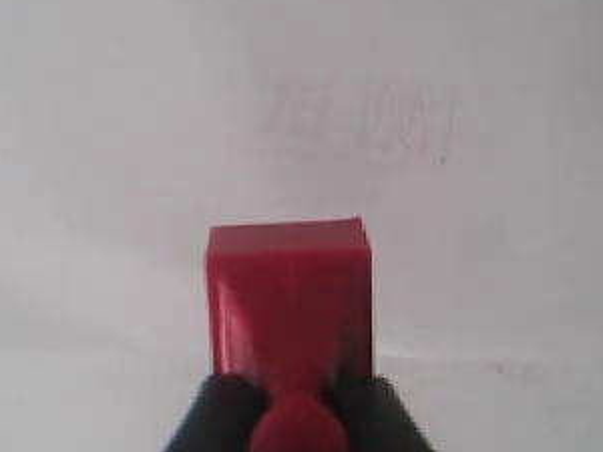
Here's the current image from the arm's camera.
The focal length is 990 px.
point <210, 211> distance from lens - 18.4cm
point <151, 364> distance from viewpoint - 19.2cm
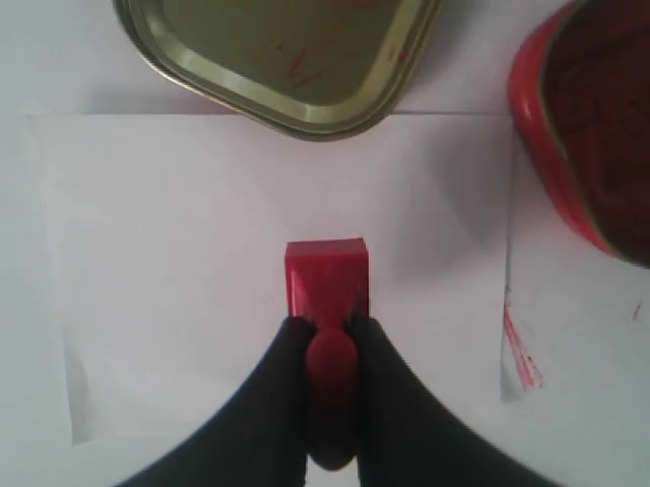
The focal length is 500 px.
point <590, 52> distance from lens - 14.5cm
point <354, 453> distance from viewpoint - 10.2cm
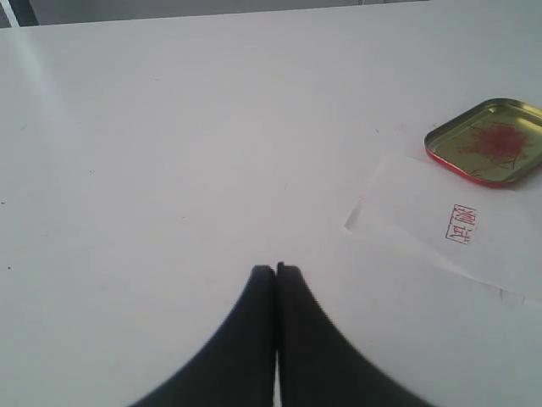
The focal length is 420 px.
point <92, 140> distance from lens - 41.7cm
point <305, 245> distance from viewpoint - 30.3cm
